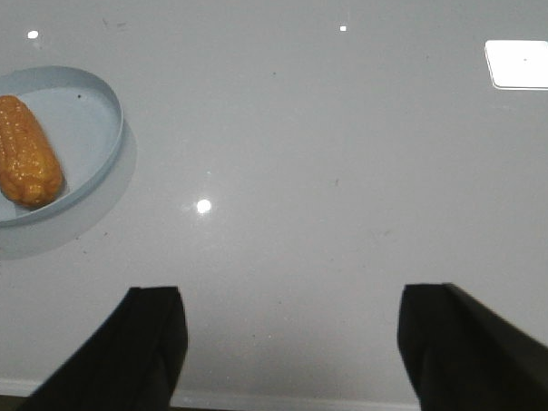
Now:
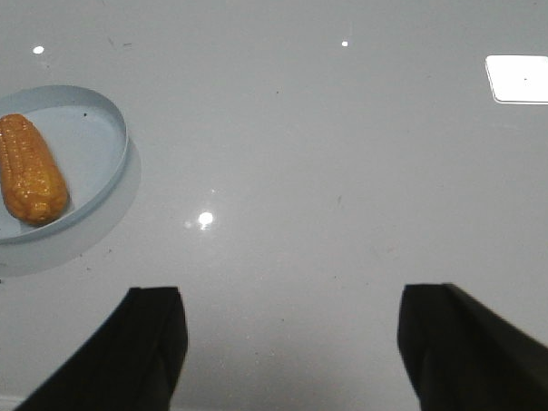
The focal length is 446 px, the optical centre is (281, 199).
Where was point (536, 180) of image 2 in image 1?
[534, 165]
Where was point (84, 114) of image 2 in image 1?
[79, 96]
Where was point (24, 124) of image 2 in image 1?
[17, 106]
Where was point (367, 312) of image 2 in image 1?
[365, 296]
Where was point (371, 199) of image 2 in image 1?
[369, 183]
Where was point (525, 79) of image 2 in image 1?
[525, 64]
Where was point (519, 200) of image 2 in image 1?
[517, 186]
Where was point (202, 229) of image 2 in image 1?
[199, 211]
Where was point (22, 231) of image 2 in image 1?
[16, 214]
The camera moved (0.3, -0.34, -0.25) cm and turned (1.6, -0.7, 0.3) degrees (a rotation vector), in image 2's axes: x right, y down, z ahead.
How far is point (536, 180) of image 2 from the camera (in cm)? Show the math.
In image 1: (534, 165)
Lens distortion: small
Without the rotation = (534, 165) rotated by (-1.6, 0.7, -0.3) degrees = (541, 176)
Parallax in x = 541 - 536 = 5 px, too small to triangulate
Depth ~ 39.8 cm
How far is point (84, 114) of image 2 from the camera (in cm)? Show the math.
In image 1: (79, 96)
Lens distortion: small
Without the rotation = (79, 96) rotated by (-1.6, 0.7, -0.3) degrees = (86, 111)
Parallax in y = 111 - 114 = -3 px, too small to triangulate
Depth ~ 46.6 cm
